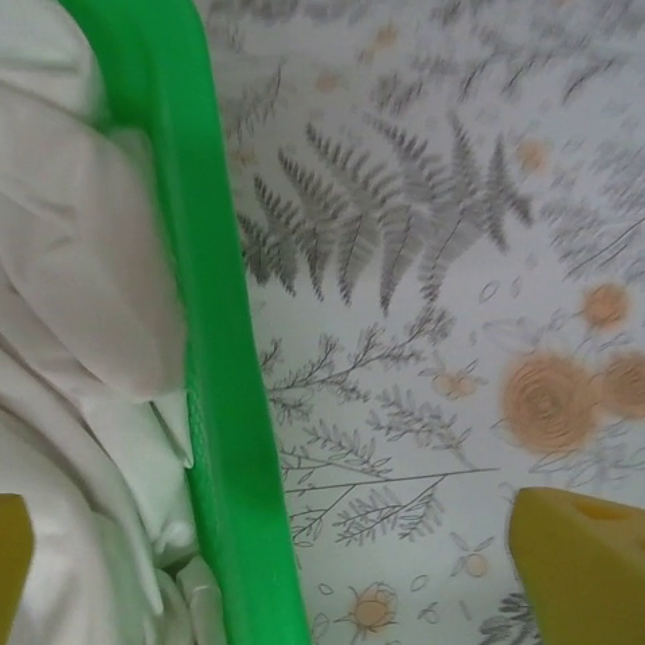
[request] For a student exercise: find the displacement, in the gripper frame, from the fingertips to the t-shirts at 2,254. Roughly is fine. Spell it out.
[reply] Ten centimetres to the left; one centimetre up; eleven centimetres forward.
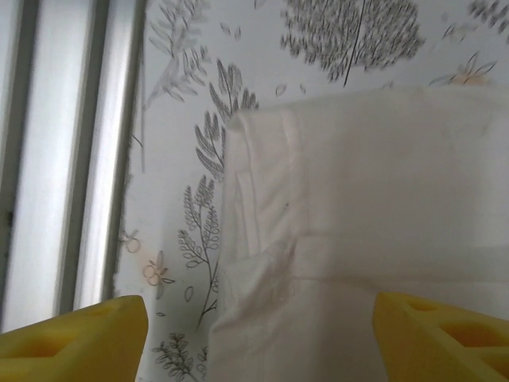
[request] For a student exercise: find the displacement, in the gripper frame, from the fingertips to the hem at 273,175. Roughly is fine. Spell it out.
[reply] One centimetre to the right; two centimetres up; five centimetres forward.
